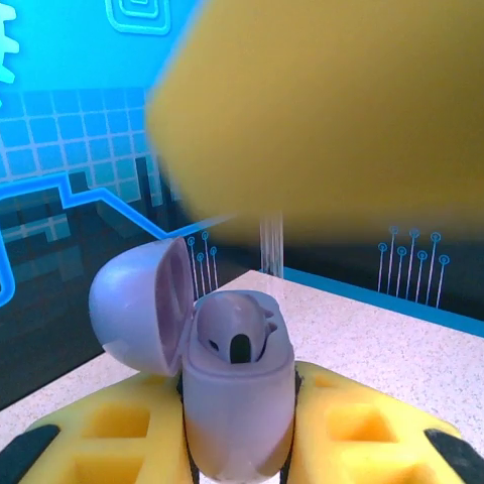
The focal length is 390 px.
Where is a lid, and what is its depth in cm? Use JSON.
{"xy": [138, 312], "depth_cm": 6.3}
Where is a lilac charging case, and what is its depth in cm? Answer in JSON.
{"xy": [232, 367], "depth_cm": 6.4}
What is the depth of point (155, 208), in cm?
67.4
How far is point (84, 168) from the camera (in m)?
0.566
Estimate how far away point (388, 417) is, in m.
0.067
